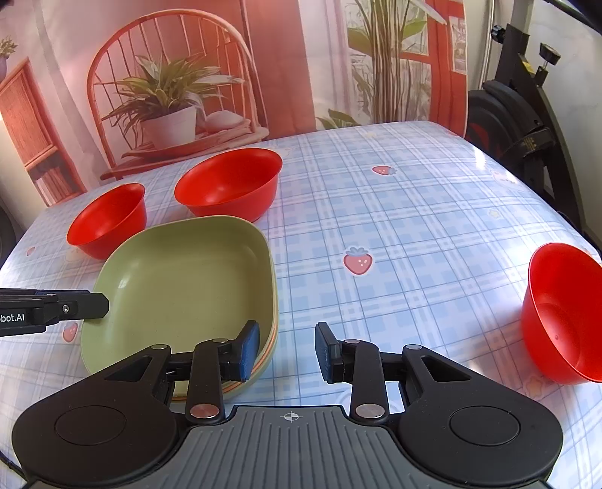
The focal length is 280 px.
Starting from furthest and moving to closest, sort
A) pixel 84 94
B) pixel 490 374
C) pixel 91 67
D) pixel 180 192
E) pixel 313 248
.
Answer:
pixel 84 94 > pixel 91 67 > pixel 180 192 > pixel 313 248 > pixel 490 374

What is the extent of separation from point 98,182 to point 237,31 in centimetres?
54.7

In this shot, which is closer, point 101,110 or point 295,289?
point 295,289

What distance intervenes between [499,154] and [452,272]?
0.625 meters

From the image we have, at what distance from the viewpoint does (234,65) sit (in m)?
0.490

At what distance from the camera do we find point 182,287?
0.187 metres

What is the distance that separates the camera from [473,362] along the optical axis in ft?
0.531

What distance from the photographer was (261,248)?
0.183m

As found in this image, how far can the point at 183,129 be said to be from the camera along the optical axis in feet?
1.908

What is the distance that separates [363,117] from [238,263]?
583mm

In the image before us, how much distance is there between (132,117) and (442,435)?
0.745 meters

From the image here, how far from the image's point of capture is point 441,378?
0.229ft

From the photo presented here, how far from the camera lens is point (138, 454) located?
39mm

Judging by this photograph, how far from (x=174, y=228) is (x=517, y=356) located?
0.281 metres

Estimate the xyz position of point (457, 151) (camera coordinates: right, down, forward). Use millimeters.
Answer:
(265, -175, 359)

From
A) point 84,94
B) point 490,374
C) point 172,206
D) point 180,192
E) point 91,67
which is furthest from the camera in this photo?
point 84,94

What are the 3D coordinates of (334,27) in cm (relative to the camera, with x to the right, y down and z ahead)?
(9.9, -49.7, 43.5)

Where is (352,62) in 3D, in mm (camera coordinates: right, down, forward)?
(144, -443, 498)

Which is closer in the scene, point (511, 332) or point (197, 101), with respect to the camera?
point (511, 332)

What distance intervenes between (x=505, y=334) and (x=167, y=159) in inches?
28.85

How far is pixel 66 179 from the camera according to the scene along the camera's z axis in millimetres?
615

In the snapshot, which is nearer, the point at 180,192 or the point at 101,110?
the point at 180,192

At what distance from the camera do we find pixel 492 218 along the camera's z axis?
0.252 m
